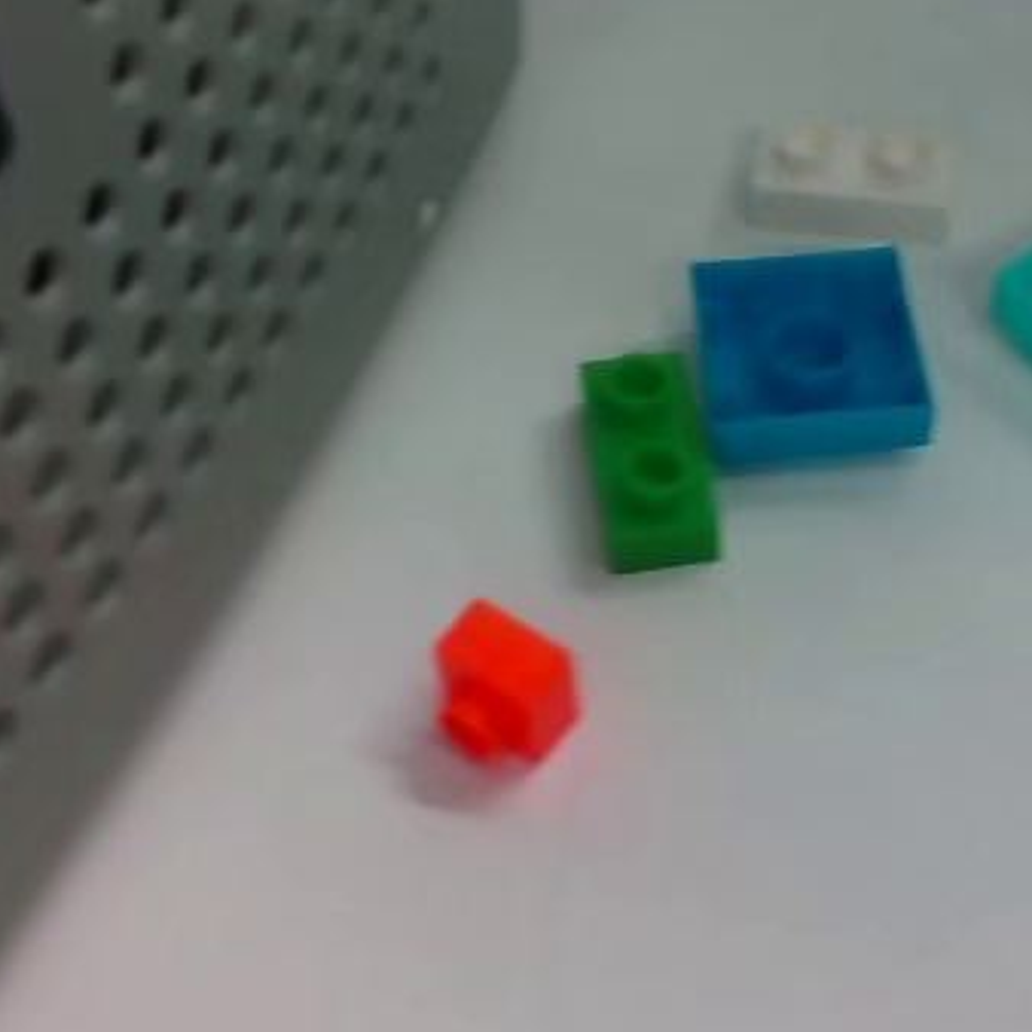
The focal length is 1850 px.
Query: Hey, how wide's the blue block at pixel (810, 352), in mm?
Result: 32 millimeters
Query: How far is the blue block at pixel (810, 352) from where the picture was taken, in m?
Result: 0.271 meters
